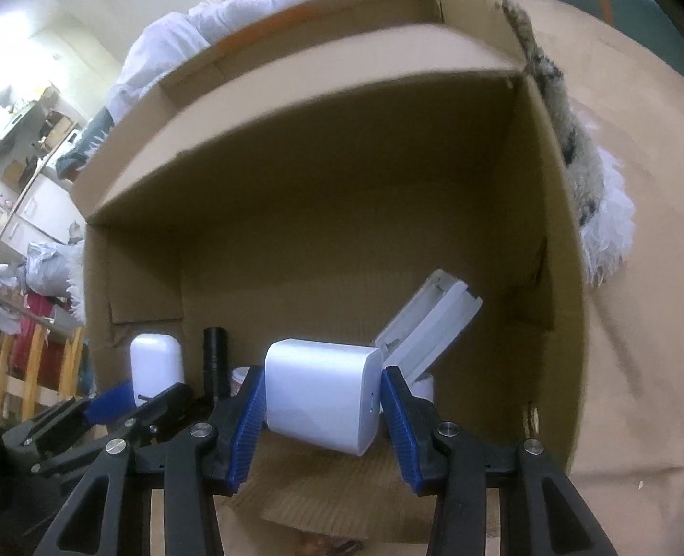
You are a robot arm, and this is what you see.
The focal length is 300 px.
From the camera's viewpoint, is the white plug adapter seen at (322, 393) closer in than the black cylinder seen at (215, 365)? Yes
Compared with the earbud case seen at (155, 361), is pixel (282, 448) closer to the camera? No
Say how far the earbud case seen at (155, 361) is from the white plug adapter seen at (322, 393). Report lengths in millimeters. ~110 millimeters
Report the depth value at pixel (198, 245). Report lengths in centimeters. I'd say 24.1 centimeters.
